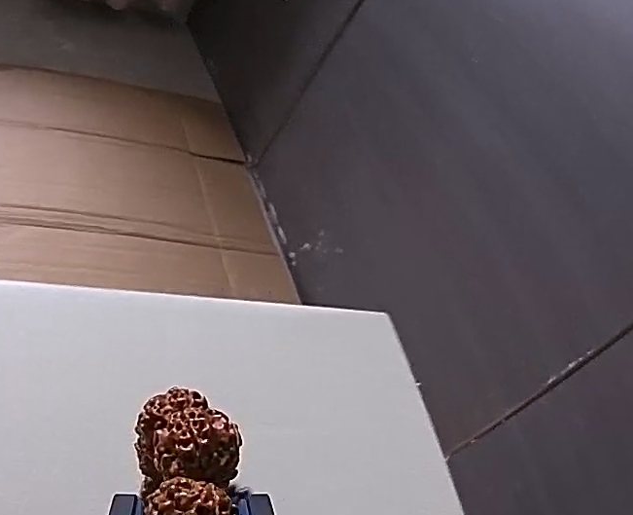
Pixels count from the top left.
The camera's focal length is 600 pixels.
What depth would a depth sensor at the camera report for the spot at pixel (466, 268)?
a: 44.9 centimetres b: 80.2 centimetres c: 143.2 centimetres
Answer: b: 80.2 centimetres
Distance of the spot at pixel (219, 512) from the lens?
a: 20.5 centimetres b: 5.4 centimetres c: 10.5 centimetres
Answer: c: 10.5 centimetres
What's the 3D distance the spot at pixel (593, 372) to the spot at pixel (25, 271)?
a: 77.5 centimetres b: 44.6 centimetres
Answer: a: 77.5 centimetres
